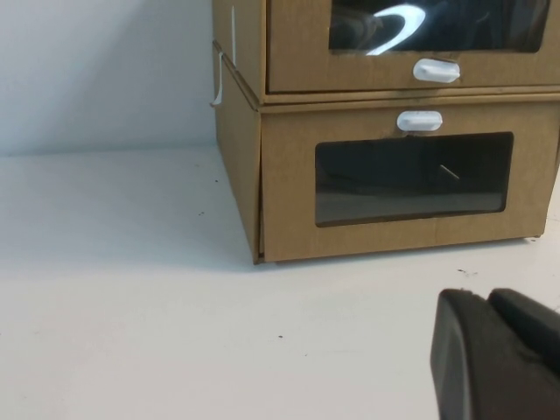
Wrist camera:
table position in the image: (132, 289)
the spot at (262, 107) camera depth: 40.9 cm
